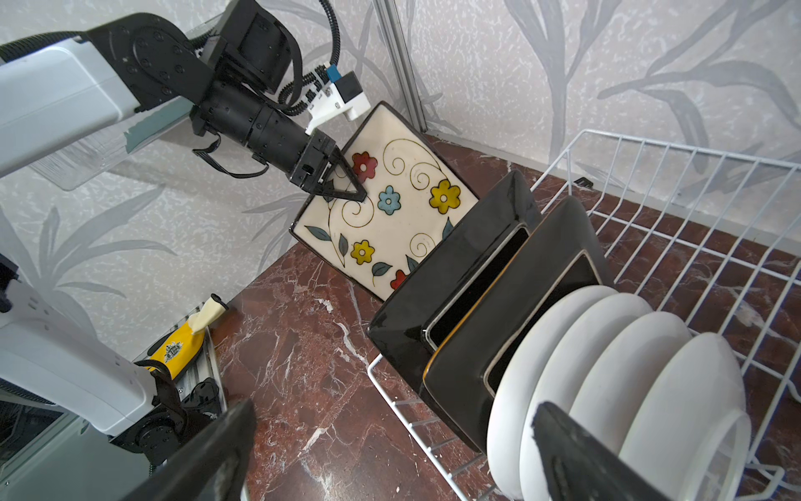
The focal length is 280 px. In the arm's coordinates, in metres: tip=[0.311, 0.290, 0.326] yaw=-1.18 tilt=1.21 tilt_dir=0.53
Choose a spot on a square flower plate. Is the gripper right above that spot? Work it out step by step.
Square flower plate: at (403, 217)
Spot straight below the gripper: (484, 484)
Error right in the image ~ -0.039 m
Error up in the image ~ 0.291 m
Image right, in the arm's axes = (cos(yaw), sin(yaw)) = (cos(-1.18), sin(-1.18)) = (0.381, -0.925)
Image up, in the arm's axes = (-sin(yaw), cos(yaw)) = (0.925, 0.381)
Move = error right * image right + error up * image up = -0.039 * (0.381, -0.925) + 0.291 * (0.925, 0.381) = (0.254, 0.147) m
Goal = tip + move = (0.311, 0.290) + (0.254, 0.147) = (0.565, 0.437) m
Distance to move = sqrt(0.254**2 + 0.147**2) = 0.293 m
Lined up (within 0.02 m)? 0.293 >= 0.02, so no
